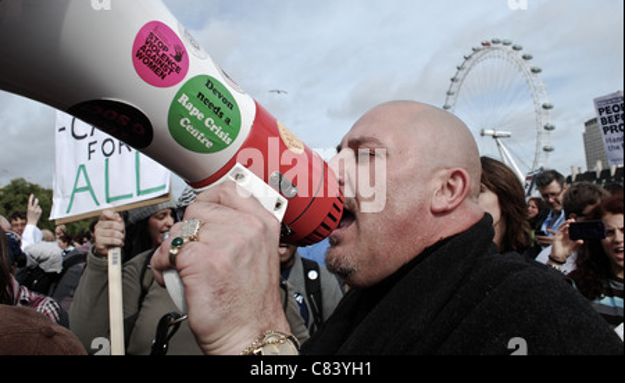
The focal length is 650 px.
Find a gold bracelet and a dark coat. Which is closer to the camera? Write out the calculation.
Gold bracelet: pixel (274, 344), depth ≈ 72.7 cm
Dark coat: pixel (467, 307), depth ≈ 80.5 cm
Comparison: 72.7 < 80.5
Answer: gold bracelet
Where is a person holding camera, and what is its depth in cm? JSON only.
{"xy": [575, 213], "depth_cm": 193.6}
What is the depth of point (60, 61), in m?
0.76
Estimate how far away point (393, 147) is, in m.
1.00
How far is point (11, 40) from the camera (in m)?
0.71
